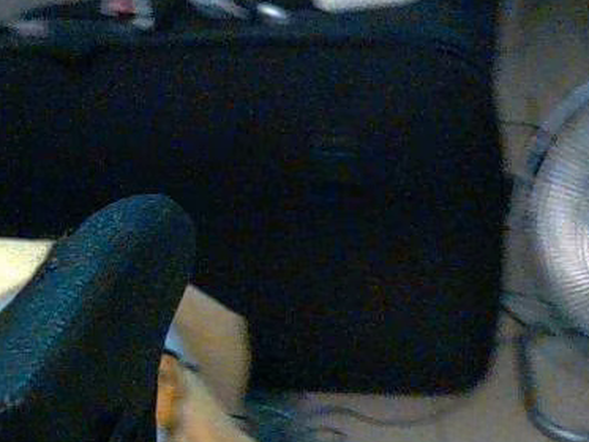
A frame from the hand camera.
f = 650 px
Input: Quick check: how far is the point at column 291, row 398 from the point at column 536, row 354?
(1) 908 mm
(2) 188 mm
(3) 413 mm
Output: 3
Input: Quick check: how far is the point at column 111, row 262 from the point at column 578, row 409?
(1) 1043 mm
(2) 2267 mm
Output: 1
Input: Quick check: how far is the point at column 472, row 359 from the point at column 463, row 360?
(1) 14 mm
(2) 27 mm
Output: 1
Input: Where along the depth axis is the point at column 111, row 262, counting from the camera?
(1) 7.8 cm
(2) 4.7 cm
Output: 1
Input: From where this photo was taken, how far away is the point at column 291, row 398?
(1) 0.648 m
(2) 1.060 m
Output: 2
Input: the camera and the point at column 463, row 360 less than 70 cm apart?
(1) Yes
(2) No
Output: 2
